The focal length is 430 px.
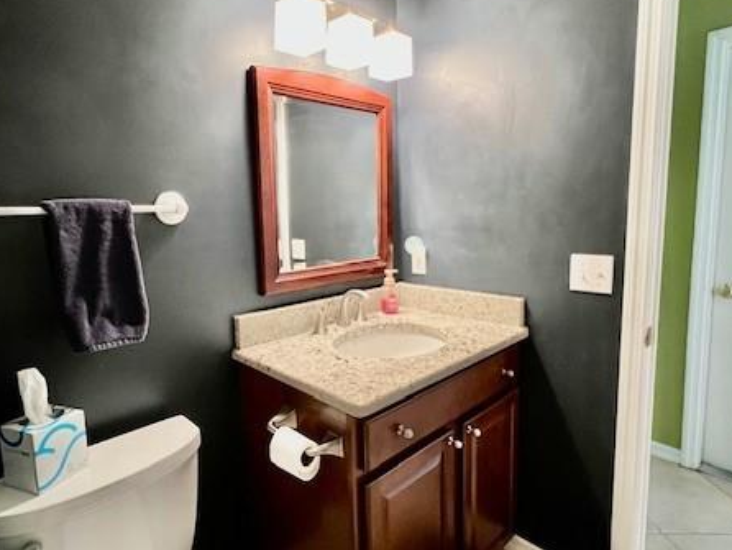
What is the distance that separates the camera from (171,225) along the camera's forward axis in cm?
119

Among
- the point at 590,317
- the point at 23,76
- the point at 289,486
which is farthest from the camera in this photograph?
the point at 590,317

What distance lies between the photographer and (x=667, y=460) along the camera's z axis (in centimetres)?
238

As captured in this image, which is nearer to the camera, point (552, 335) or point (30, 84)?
point (30, 84)

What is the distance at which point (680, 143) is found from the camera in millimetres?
2131

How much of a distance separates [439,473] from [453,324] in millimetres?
550

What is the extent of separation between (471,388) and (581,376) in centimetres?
40

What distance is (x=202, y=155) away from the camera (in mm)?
1233

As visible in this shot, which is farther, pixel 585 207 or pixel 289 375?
pixel 585 207

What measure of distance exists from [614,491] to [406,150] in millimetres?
1402

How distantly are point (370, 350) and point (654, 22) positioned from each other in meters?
1.28

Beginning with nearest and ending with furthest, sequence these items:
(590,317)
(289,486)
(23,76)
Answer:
(23,76)
(289,486)
(590,317)

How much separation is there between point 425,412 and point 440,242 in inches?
31.1

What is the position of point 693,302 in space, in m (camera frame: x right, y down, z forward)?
(1.52, 0.13, 2.16)

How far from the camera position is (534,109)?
1.46 metres

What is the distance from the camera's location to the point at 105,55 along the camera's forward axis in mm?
1032

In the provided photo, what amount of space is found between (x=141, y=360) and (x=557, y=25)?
160cm

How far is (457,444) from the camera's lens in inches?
50.7

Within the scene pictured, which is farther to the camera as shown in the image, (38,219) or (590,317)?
(590,317)

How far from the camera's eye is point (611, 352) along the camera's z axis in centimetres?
140

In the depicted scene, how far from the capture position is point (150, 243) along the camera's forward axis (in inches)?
45.2

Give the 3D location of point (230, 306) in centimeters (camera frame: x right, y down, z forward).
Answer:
(-43, 10, 134)

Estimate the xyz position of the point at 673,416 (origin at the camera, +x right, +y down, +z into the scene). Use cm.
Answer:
(154, 71, 233)
